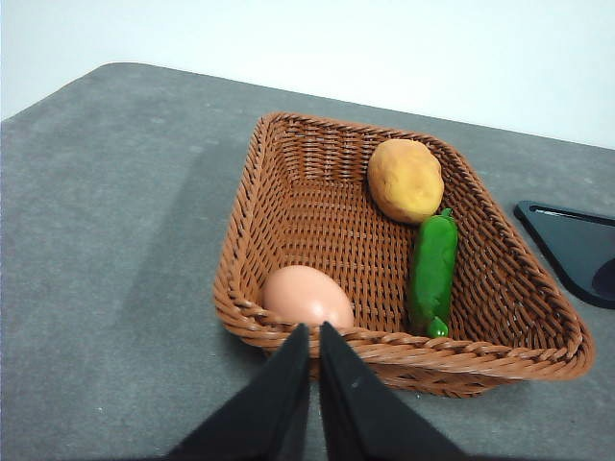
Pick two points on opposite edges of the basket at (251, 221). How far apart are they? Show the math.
Actual span ≈ 19.9 cm
Edge pixels: (231, 217), (567, 300)
Apparent span = √((567 − 231)² + (300 − 217)²) = 346 px
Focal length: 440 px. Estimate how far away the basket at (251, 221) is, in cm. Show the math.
Depth = focal length × actual span / apparent span = 440 × 19.9 / 346 = 25.3 cm
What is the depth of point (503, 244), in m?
0.301
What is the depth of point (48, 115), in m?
0.471
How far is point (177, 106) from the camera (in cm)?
56.1
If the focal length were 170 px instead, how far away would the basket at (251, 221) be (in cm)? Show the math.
Depth = focal length × actual span / apparent span = 170 × 19.9 / 346 = 9.8 cm
